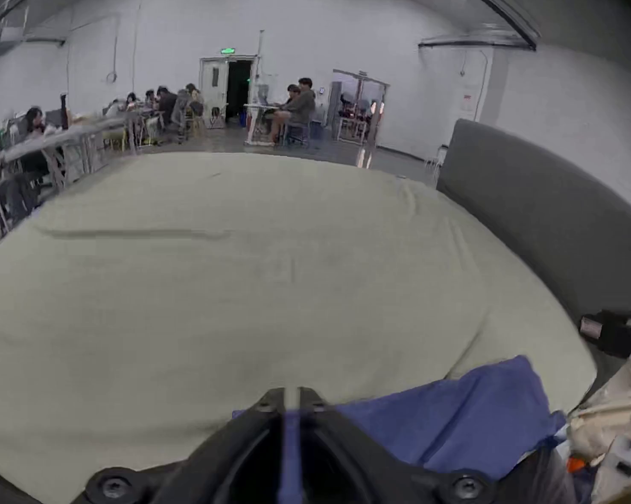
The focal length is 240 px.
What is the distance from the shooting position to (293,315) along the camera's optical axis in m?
0.362

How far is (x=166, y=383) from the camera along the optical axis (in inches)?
8.69

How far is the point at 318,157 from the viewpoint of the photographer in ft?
13.406

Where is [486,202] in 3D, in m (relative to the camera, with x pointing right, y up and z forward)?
(0.908, 0.288, 1.092)

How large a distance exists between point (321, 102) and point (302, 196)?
6.657 metres

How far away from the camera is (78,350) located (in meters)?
0.204

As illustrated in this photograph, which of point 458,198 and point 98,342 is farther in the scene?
point 458,198

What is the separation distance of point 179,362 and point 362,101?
7.844 metres

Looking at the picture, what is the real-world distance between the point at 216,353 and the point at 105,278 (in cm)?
26.8

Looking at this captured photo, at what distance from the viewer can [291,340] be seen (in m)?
0.322

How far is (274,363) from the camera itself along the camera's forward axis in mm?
286

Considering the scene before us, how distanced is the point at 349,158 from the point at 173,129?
3364 mm

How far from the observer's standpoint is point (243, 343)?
0.983ft

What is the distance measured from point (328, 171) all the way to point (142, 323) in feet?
3.466

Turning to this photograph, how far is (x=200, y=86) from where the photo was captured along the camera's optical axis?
5.131 m

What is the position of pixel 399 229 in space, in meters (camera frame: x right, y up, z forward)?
(0.262, 0.075, 0.733)

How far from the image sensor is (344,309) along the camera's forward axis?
0.395 m

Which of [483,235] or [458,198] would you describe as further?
[458,198]

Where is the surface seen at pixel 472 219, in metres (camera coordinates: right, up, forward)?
(0.819, 0.190, 1.111)

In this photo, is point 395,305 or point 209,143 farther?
point 209,143

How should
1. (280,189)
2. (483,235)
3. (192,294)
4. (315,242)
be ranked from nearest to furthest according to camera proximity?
(192,294) < (315,242) < (280,189) < (483,235)

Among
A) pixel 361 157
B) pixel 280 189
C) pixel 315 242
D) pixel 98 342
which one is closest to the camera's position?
pixel 98 342

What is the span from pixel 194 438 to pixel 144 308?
216mm
